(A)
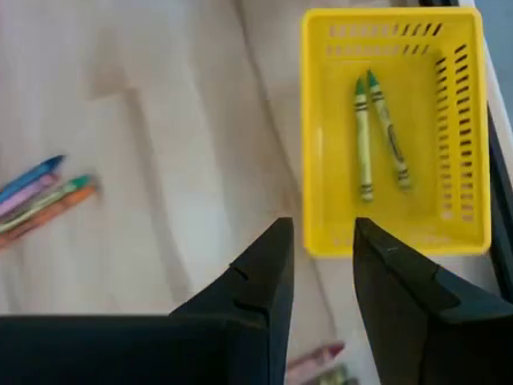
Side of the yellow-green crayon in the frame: right.
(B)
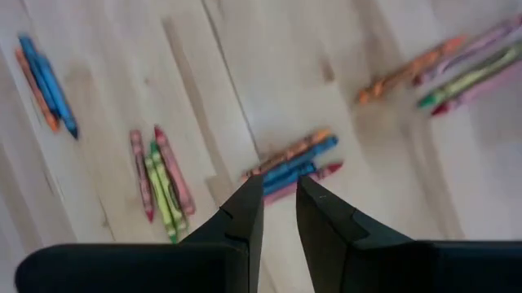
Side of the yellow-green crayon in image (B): left.
